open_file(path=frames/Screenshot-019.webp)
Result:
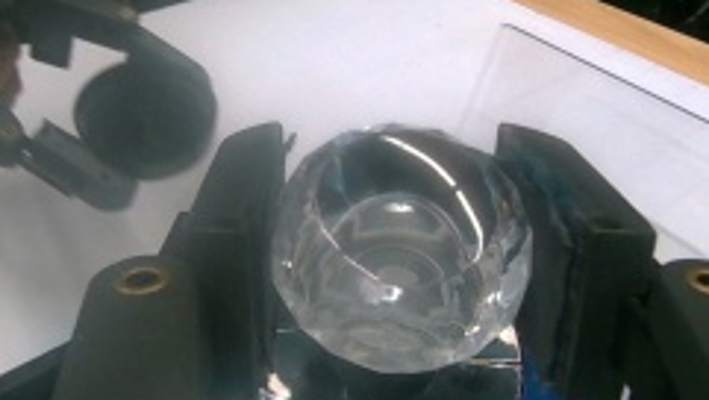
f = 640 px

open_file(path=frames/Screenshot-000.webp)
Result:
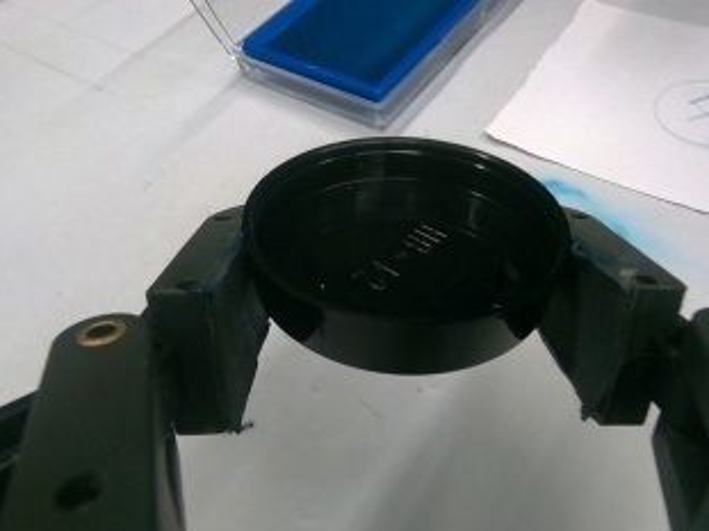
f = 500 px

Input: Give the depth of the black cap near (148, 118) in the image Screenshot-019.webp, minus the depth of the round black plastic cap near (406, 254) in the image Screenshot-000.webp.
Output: 14.9 centimetres
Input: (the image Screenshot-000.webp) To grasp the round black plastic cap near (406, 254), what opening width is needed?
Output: About 5.3 centimetres
